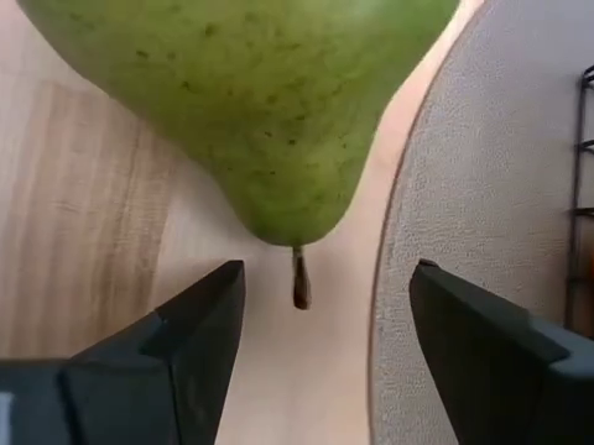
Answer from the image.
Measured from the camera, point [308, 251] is 119 millimetres away.
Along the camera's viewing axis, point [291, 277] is 117 millimetres out.
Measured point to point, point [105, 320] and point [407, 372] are 95 millimetres apart.
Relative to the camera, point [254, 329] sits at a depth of 112 millimetres.
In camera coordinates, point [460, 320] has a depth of 80 millimetres.
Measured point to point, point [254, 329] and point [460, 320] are 56 millimetres apart.
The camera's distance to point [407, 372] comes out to 133 millimetres.
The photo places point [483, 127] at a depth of 153 millimetres.
